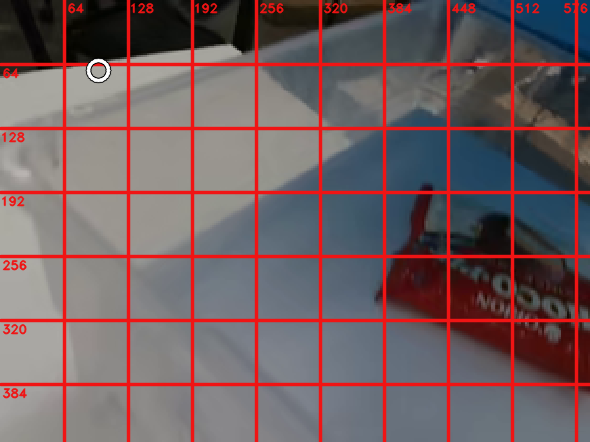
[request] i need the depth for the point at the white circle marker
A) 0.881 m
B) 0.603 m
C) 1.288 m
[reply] B)
